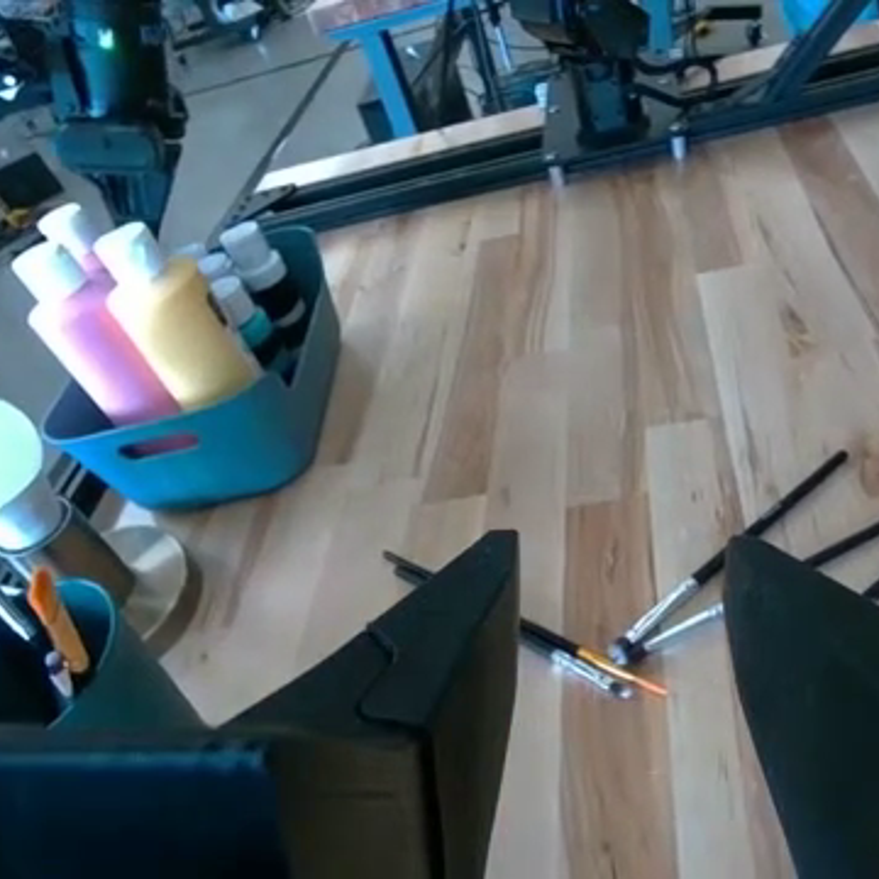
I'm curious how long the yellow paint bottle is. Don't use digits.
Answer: Ten centimetres.
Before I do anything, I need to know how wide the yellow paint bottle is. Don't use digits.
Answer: Five centimetres.
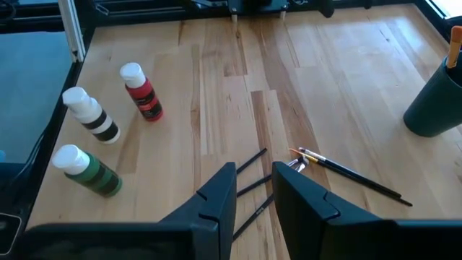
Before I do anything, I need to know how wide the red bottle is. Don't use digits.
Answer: Three centimetres.
